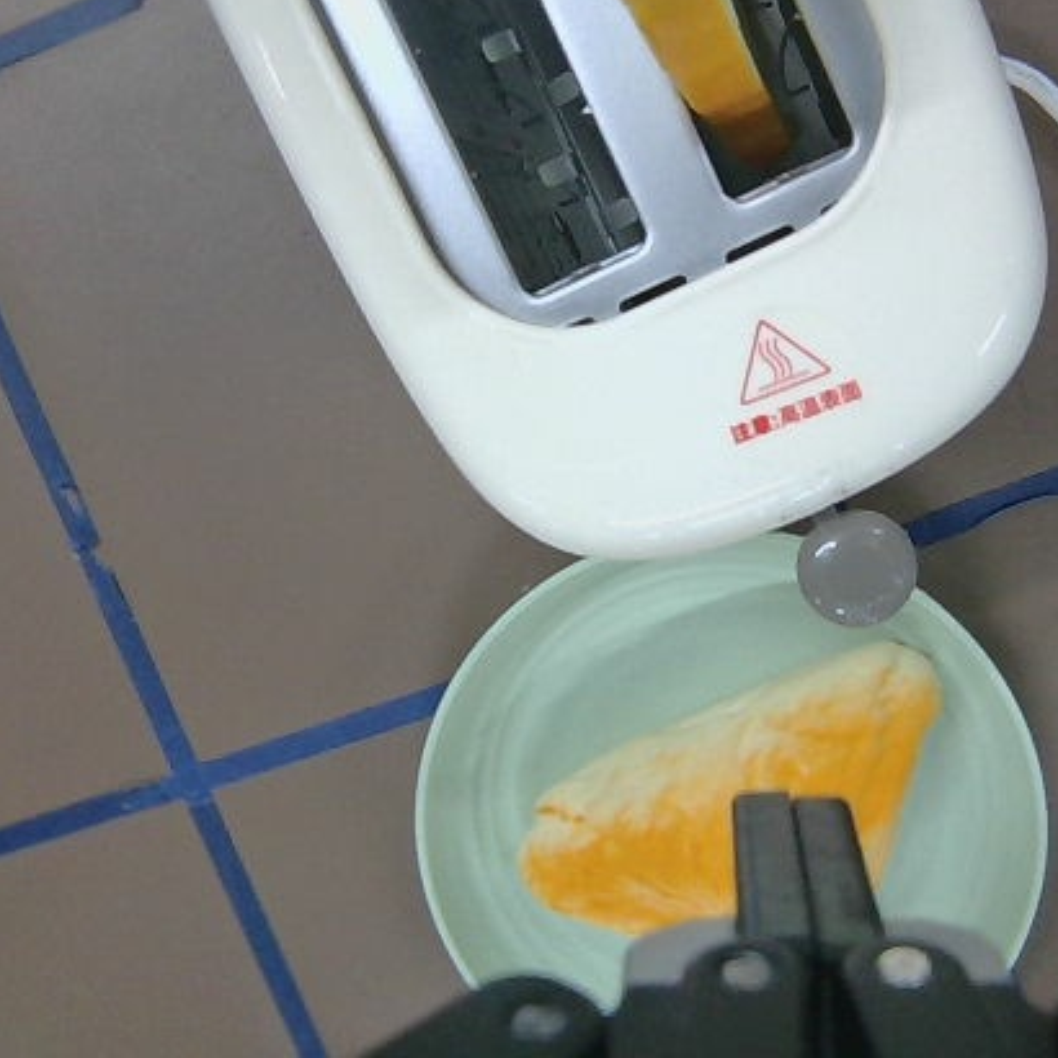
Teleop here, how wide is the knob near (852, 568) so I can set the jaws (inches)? About 1.0 inches.
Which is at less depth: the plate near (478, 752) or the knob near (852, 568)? The knob.
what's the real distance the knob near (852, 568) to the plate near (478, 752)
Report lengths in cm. About 19.5 centimeters.
